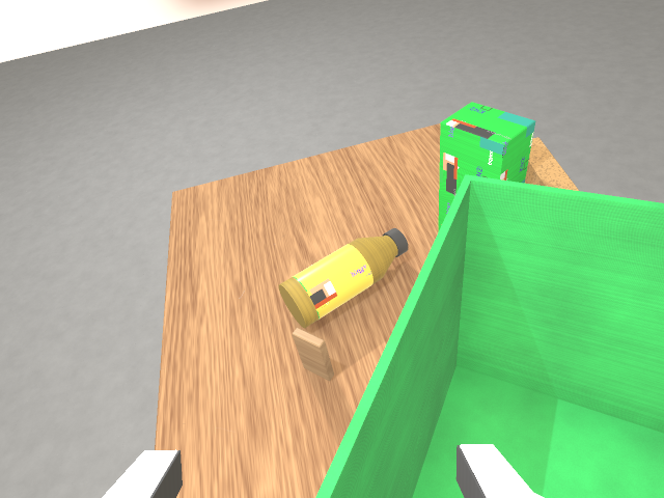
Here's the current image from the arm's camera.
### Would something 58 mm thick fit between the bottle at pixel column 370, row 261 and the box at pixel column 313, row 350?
No

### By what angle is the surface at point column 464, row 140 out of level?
90°

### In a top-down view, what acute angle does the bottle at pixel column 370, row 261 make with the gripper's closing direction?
33°

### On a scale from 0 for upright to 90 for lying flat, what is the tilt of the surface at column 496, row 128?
90°

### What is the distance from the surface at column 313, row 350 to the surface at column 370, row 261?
117 mm

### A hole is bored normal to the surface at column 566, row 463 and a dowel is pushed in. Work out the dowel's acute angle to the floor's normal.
0°

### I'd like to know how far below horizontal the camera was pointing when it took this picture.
43°

